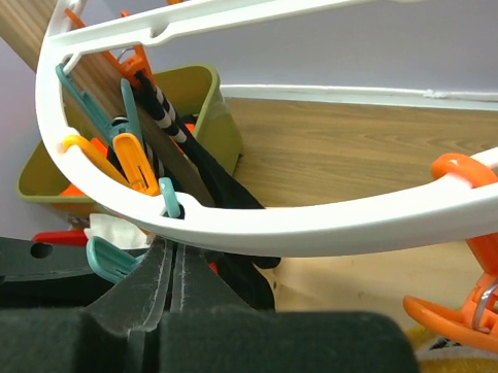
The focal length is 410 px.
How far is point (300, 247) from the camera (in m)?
0.11
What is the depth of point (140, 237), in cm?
62.7
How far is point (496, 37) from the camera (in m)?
0.53
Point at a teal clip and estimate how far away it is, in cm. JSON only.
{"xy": [110, 263], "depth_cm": 16.9}
